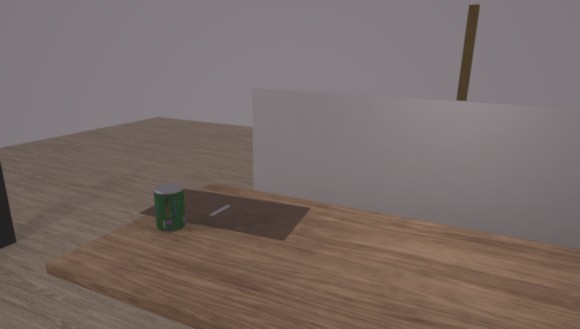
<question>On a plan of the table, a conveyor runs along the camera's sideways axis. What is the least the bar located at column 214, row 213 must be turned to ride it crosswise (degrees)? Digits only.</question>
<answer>28</answer>
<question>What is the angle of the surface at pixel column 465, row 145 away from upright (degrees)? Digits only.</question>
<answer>0</answer>
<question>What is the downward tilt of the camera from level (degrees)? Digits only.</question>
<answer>16</answer>
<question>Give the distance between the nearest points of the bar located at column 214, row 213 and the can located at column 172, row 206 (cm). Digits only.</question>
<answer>7.7</answer>
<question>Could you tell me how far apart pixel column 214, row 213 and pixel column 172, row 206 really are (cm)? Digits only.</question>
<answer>15.5</answer>
